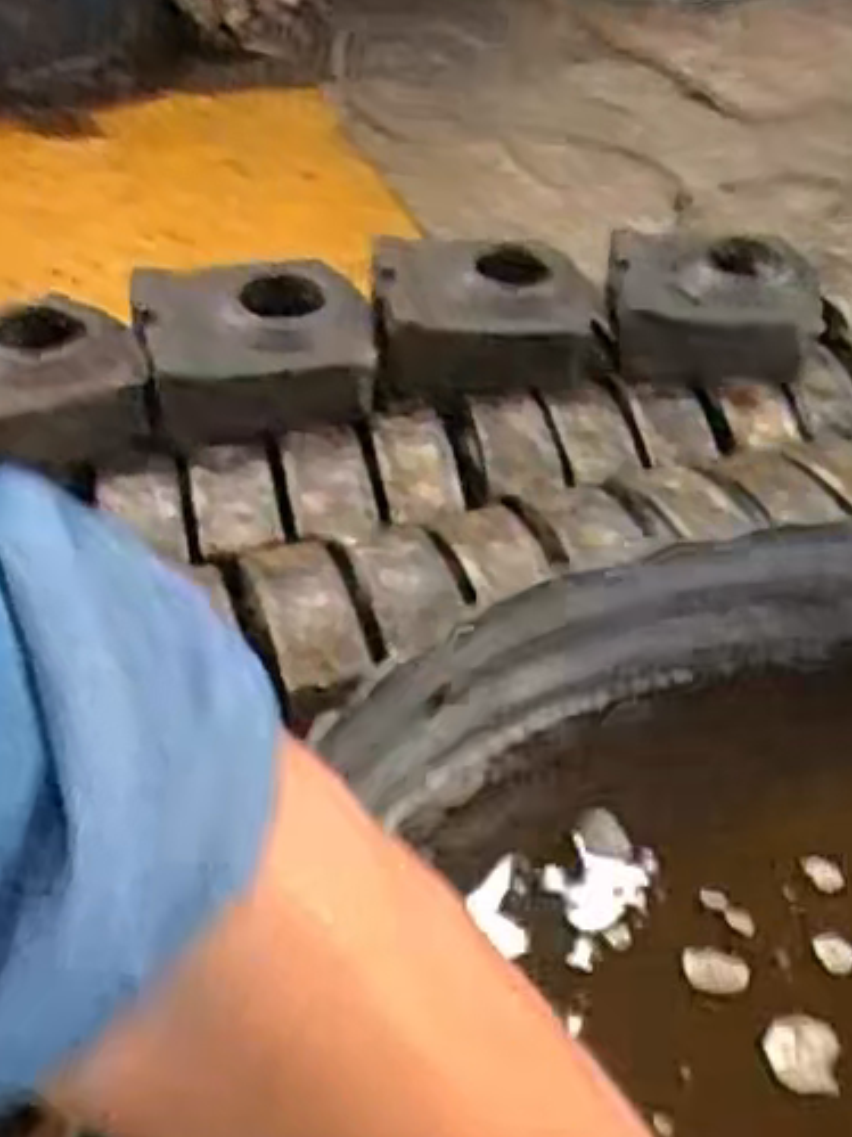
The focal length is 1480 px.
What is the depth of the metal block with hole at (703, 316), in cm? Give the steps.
Edge pixels: (607, 305), (823, 305)
Physical size ≈ 19.8 cm
Size in the image = 823 - 607 = 216 px
Distance from the camera = focal length * physical size / size in the image = 1480 * 19.8 / 216 = 135.7 cm
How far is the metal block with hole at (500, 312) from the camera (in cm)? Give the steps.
Edge pixels: (374, 321), (600, 321)
Physical size ≈ 20.1 cm
Size in the image = 600 - 374 = 226 px
Distance from the camera = focal length * physical size / size in the image = 1480 * 20.1 / 226 = 131.6 cm
